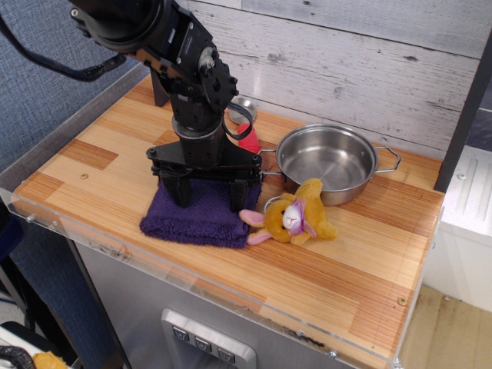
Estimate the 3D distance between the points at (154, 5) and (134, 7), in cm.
1.0
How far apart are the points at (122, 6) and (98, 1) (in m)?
0.012
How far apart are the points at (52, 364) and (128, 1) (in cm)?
19.6
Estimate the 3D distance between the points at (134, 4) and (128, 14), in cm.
0.7
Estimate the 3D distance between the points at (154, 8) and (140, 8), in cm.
0.7
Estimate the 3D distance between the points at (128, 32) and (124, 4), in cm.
1.6
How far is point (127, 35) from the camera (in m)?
0.238
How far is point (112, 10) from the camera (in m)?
0.221
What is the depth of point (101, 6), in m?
0.220
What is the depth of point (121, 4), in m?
0.221
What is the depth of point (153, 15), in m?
0.237
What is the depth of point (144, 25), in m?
0.237
